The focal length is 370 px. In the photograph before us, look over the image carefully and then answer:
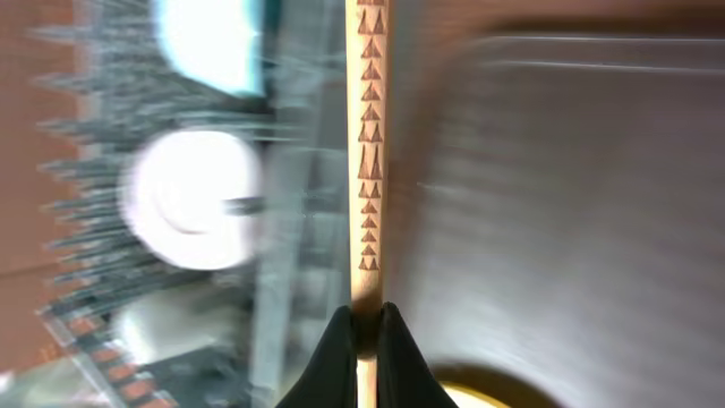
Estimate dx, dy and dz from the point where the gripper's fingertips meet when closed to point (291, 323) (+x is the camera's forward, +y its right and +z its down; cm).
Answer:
(14.1, -4.3, 4.3)

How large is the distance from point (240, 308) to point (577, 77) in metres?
0.348

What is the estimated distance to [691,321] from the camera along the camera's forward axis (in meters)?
0.186

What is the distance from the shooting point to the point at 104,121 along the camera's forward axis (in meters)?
0.510

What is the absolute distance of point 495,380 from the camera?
24.9cm

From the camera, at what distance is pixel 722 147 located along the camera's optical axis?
0.173m

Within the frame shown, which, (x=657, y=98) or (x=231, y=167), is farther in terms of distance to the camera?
(x=231, y=167)

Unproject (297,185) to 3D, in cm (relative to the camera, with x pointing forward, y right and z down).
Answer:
(20.6, -3.4, -1.0)

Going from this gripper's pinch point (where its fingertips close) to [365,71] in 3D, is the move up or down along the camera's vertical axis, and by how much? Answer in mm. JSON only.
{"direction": "up", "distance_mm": 59}

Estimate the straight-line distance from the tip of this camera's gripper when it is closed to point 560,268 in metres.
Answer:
0.173

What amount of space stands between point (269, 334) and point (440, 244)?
5.14 inches

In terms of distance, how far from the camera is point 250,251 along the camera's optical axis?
282mm

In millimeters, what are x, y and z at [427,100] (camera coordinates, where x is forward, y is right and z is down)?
(257, 48, -71)

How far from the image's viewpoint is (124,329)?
34.6 centimetres

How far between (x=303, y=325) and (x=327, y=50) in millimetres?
173

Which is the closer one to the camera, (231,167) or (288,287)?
(288,287)

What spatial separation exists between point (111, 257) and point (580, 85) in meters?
0.631

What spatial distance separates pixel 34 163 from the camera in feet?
2.111

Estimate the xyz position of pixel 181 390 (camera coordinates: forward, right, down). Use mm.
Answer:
(420, -204, 217)

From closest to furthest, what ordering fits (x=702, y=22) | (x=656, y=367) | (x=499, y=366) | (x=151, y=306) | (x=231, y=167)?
(x=702, y=22) → (x=656, y=367) → (x=499, y=366) → (x=231, y=167) → (x=151, y=306)

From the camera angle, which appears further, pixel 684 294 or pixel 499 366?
pixel 499 366

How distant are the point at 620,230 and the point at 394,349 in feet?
0.618

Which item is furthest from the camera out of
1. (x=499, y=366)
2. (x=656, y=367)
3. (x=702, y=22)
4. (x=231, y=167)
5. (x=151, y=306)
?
(x=151, y=306)

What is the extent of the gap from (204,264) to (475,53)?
0.821 ft

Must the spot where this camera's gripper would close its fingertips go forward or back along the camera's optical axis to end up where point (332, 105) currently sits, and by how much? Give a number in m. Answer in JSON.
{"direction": "forward", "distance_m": 0.115}

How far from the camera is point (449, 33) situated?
244mm

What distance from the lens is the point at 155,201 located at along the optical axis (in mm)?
270
